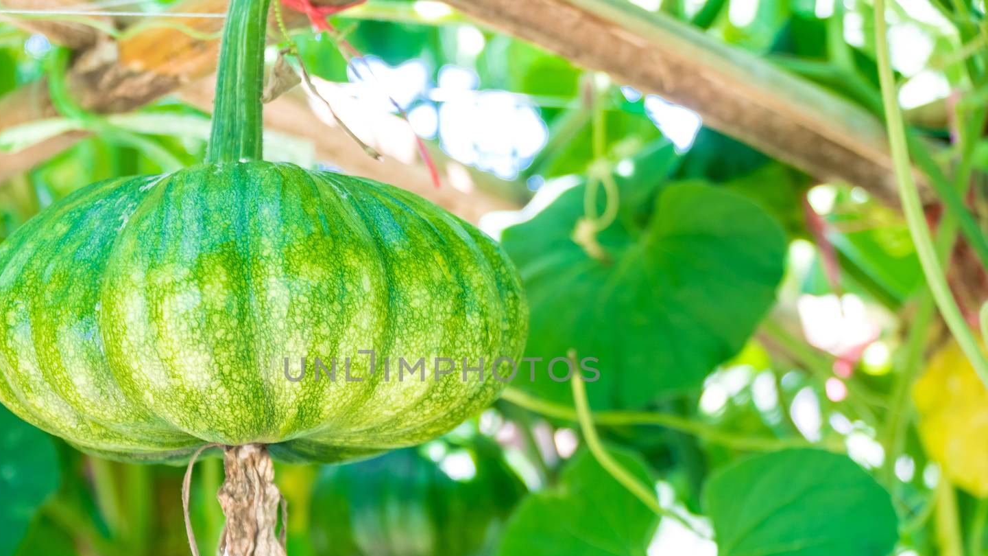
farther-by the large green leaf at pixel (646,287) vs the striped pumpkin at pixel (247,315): 29.0 cm
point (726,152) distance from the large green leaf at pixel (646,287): 14.1 cm
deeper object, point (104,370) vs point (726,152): point (726,152)
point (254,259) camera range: 51.0 cm
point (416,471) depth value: 99.0 cm
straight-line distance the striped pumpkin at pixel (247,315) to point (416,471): 49.2 cm
